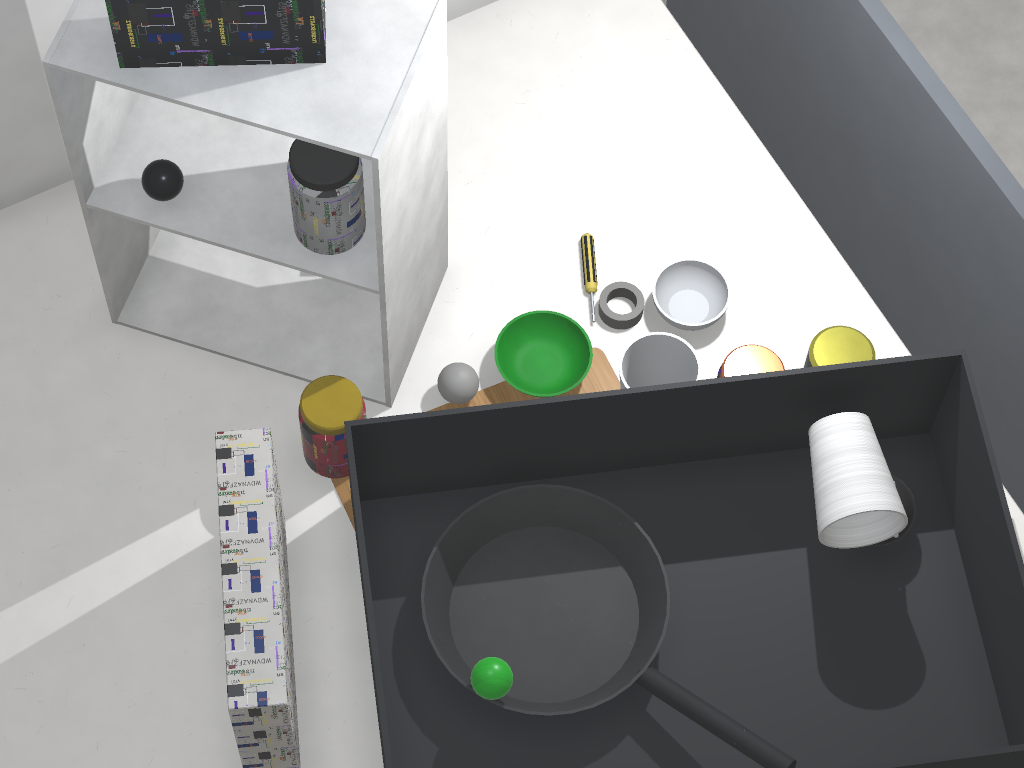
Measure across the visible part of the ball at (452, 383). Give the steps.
Real span ≈ 4.2 cm
Endpoints: (437, 383), (478, 383)
Span in pixels = 478 - 437 = 41 px
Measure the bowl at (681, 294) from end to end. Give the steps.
Real span ≈ 8.0 cm
Endpoints: (653, 294), (730, 294)
Span in pixels = 730 - 653 = 77 px
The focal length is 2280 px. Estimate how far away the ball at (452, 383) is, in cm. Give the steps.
Depth = focal length * real span / span in pixels = 2280 * 4.2 / 41 = 233.6 cm
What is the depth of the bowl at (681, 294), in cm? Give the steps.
Depth = focal length * real span / span in pixels = 2280 * 8.0 / 77 = 236.9 cm
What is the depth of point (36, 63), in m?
2.270
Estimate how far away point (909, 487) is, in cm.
230.3
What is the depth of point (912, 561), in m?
2.265
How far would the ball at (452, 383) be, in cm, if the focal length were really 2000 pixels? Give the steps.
Depth = focal length * real span / span in pixels = 2000 * 4.2 / 41 = 204.9 cm
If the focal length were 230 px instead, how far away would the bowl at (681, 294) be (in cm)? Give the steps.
Depth = focal length * real span / span in pixels = 230 * 8.0 / 77 = 23.9 cm
